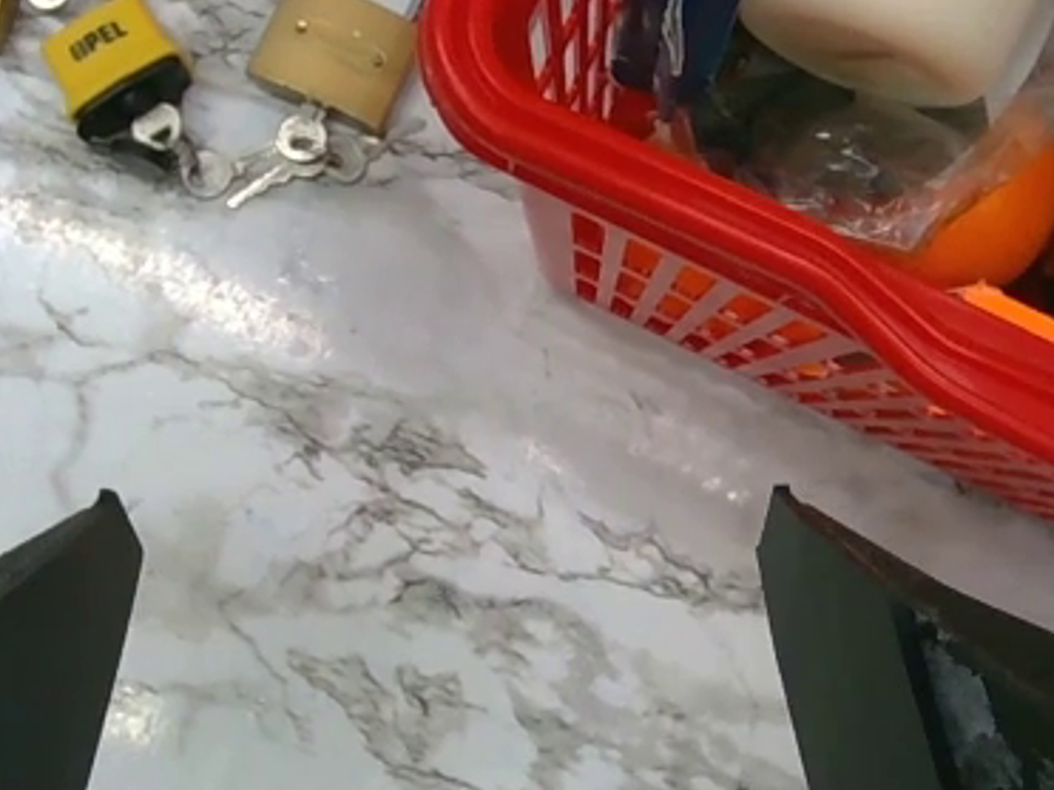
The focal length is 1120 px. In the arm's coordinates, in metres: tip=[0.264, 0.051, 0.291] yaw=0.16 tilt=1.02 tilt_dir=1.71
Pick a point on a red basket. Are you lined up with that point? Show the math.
Red basket: pixel (768, 282)
Going straight down, the gripper lands at: (449, 547)
Error right in the image ≈ 0.059 m
Error up in the image ≈ 0.046 m
Image right, in the arm's axes = (cos(yaw), sin(yaw)) = (cos(0.16), sin(0.16)) = (0.987, 0.159)
Image up, in the arm's axes = (-sin(yaw), cos(yaw)) = (-0.159, 0.987)
Move = error right × image right + error up × image up = 0.059 × (0.987, 0.159) + 0.046 × (-0.159, 0.987) = (0.051, 0.055) m
Target = tip + move = (0.264, 0.051) + (0.051, 0.055) = (0.315, 0.106) m
Distance to move = √(0.051² + 0.055²) = 0.075 m
Lined up (within 0.02 m)? 0.075 ≥ 0.02, so no
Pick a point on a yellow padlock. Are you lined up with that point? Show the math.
Yellow padlock: pixel (120, 55)
Going straight down, the gripper lands at: (449, 547)
Error right in the image ≈ -0.120 m
Error up in the image ≈ 0.183 m
Image right, in the arm's axes = (cos(yaw), sin(yaw)) = (cos(0.16), sin(0.16)) = (0.987, 0.159)
Image up, in the arm's axes = (-sin(yaw), cos(yaw)) = (-0.159, 0.987)
Move = error right × image right + error up × image up = -0.120 × (0.987, 0.159) + 0.183 × (-0.159, 0.987) = (-0.148, 0.162) m
Target = tip + move = (0.264, 0.051) + (-0.148, 0.162) = (0.116, 0.213) m
Distance to move = √((-0.148)² + 0.162²) = 0.219 m
Lined up (within 0.02 m)? 0.219 ≥ 0.02, so no
